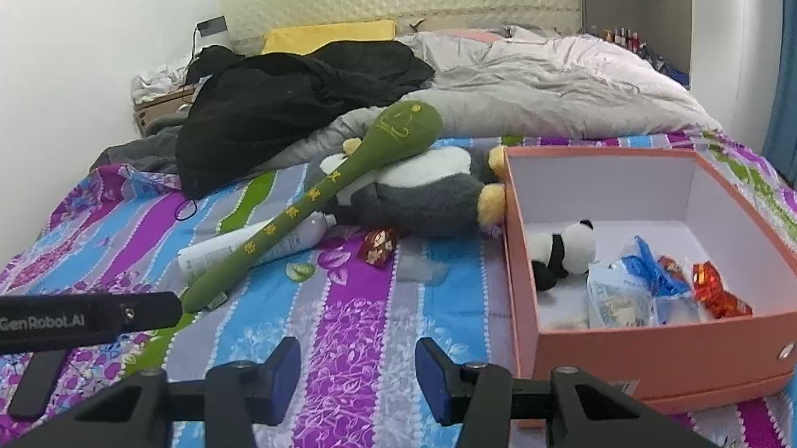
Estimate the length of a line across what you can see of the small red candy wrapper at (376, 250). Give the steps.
Real size: about 5.2 cm
Opposite edges: (370, 265), (385, 229)
Apparent size = sqrt((385 - 370)^2 + (265 - 229)^2) = 39 px
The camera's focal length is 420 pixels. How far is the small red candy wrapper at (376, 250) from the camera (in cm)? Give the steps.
Depth = focal length * real size / apparent size = 420 * 5.2 / 39 = 56.0 cm
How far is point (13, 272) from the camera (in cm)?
66.9
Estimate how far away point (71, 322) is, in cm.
12.3
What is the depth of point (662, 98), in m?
0.85
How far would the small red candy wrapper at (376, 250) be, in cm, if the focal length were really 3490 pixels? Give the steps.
Depth = focal length * real size / apparent size = 3490 * 5.2 / 39 = 465.3 cm
